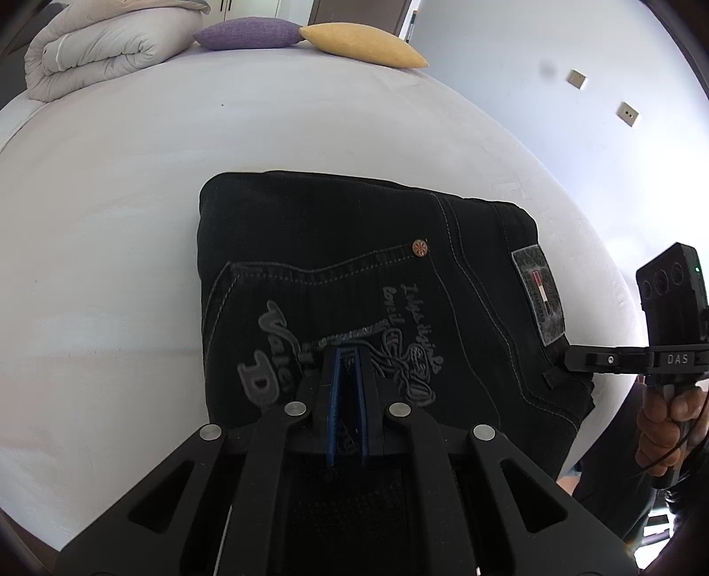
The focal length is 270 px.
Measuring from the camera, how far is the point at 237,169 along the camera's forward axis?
235 millimetres

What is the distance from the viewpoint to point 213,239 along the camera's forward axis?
0.492 ft

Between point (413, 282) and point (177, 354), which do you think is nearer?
point (177, 354)

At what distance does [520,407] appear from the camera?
5.67 inches

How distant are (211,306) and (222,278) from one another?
17mm

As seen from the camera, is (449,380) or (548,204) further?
(548,204)

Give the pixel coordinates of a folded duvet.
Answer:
(102,45)

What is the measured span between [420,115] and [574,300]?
1.396 ft

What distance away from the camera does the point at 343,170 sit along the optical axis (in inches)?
10.53

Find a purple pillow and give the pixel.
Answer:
(247, 33)

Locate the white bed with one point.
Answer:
(111, 200)

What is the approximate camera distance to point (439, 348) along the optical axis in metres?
0.151

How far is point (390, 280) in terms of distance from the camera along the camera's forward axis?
168 millimetres

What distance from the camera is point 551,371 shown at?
16.3 cm

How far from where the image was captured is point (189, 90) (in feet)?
1.163

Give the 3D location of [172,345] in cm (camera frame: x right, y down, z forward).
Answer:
(-10.2, 3.5, 13.5)

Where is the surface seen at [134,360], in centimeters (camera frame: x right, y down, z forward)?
(-12.6, 4.4, 12.3)

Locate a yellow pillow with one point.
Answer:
(363, 45)

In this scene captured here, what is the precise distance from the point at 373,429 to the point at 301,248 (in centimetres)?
11.4

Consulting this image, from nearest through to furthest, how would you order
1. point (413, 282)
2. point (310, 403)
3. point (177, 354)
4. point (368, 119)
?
point (310, 403) < point (177, 354) < point (413, 282) < point (368, 119)

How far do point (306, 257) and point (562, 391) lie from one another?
0.712 feet
